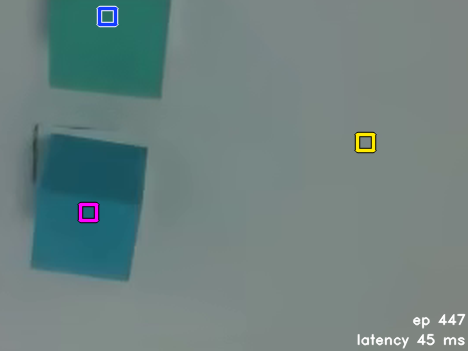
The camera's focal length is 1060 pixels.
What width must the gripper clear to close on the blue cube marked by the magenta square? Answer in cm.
4 centimetres
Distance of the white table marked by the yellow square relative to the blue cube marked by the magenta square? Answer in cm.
12 centimetres
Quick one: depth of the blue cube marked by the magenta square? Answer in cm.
41 centimetres
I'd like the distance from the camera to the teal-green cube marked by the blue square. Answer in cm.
36 centimetres
